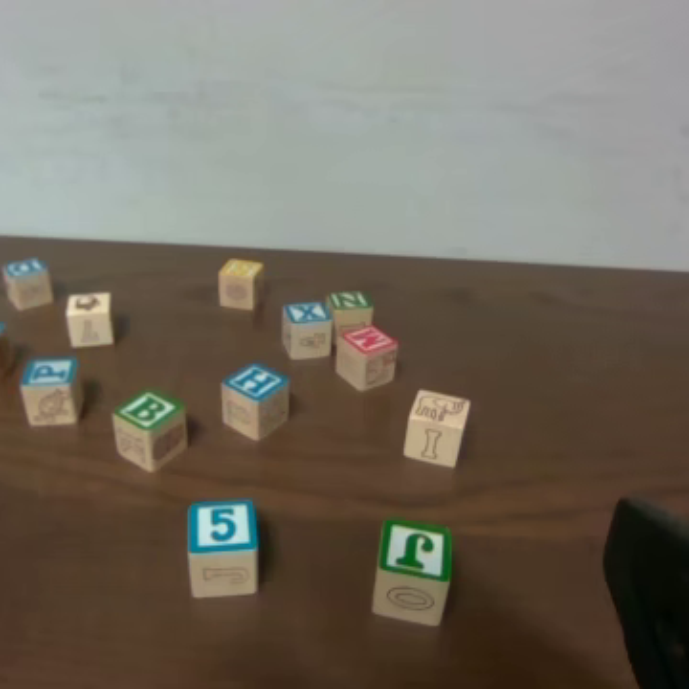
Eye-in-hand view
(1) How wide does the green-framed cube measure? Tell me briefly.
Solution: 29 millimetres or so.
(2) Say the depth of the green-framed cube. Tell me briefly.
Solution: Close to 257 millimetres.
